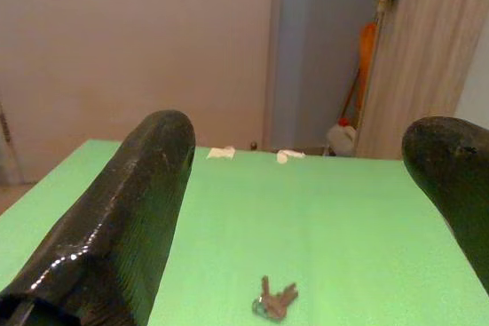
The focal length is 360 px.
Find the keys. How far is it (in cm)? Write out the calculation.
Position in the image: (275, 301)
Endpoints: (260, 293), (290, 305)
Span in the image = √((290 - 260)² + (305 - 293)²) = 32 px
Actual span ≈ 3.2 cm
Depth = focal length · actual span / span in the image = 360 · 3.2 / 32 = 36.0 cm
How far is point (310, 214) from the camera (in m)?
0.471
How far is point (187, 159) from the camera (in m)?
0.094
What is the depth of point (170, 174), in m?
0.080
